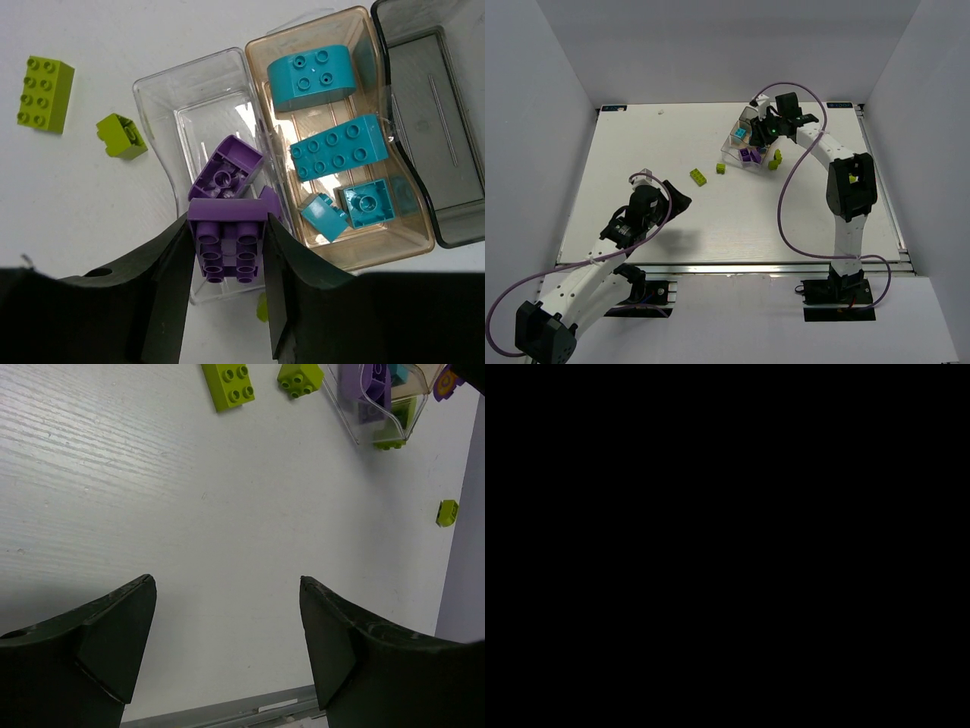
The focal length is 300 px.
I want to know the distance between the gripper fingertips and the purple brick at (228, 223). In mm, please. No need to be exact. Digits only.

20

